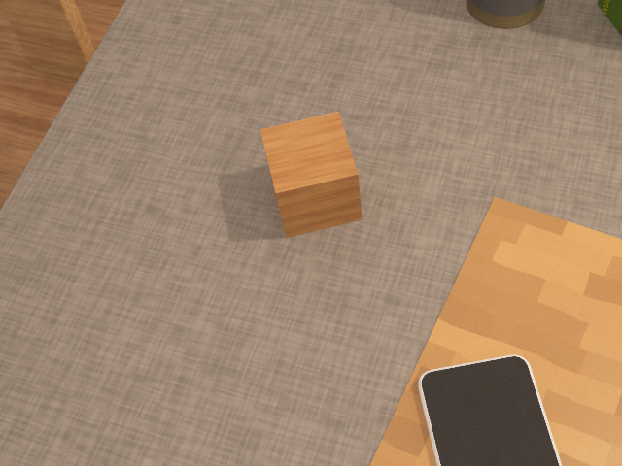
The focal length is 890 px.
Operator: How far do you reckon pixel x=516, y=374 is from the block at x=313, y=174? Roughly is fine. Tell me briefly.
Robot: 8 inches or so.
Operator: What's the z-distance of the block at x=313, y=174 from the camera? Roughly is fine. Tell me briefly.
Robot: The block at x=313, y=174 sits about 24 inches away.
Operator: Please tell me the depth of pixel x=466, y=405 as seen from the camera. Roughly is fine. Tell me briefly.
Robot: That's 23 inches.
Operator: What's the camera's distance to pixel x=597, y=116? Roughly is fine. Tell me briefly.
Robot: 27 inches, roughly.
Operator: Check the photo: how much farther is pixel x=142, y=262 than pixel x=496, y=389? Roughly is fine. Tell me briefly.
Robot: by 4 inches
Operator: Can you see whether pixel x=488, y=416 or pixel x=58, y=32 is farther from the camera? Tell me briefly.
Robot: Pixel x=58, y=32 is further away.
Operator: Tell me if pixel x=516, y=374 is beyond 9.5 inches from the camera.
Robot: Yes
